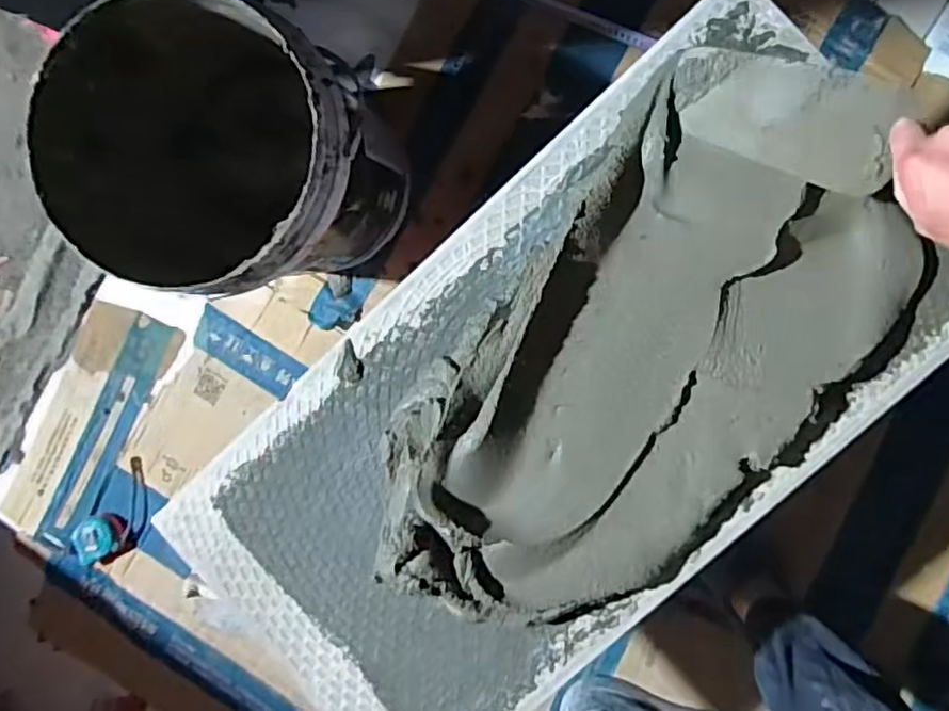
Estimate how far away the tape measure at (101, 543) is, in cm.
102.9
